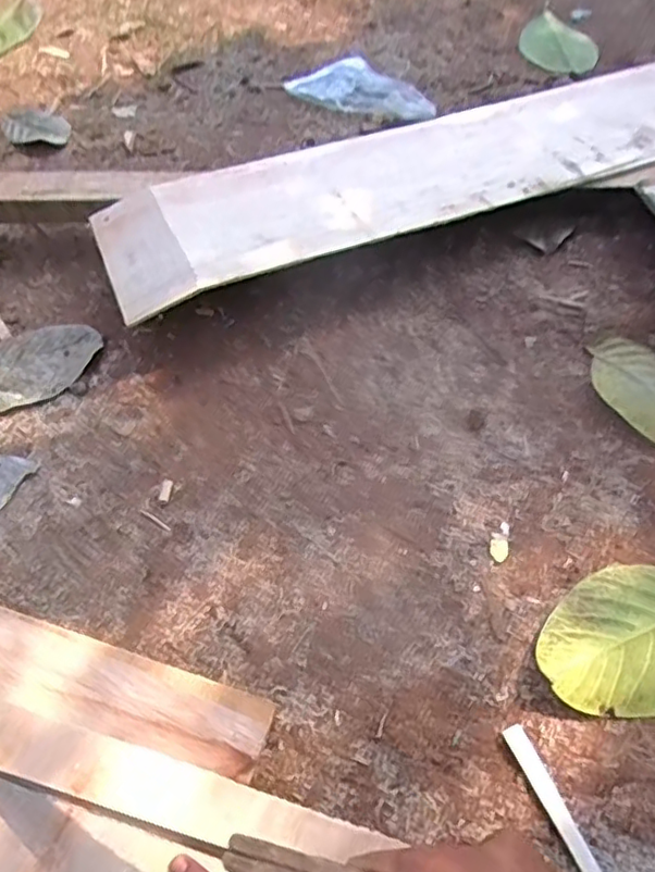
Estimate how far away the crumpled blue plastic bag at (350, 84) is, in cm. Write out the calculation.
Edge pixels: (283, 82), (435, 106)
True size ~ 24.3 cm
Apparent size = sqrt((435 - 283)**2 + (106 - 82)**2) = 154 px
Focal length ~ 660 px
Distance from the camera = focal length * true size / apparent size = 660 * 24.3 / 154 = 104.1 cm
